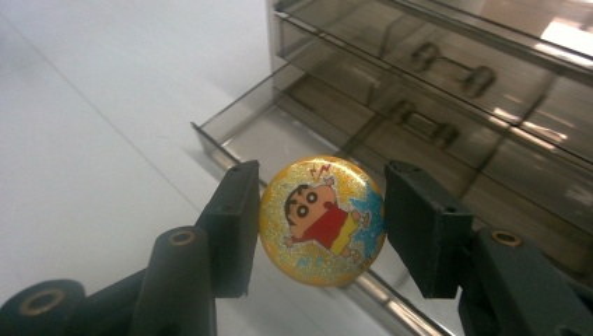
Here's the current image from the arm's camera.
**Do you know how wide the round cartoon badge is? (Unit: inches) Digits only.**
1.4

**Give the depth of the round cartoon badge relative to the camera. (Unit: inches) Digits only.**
3.3

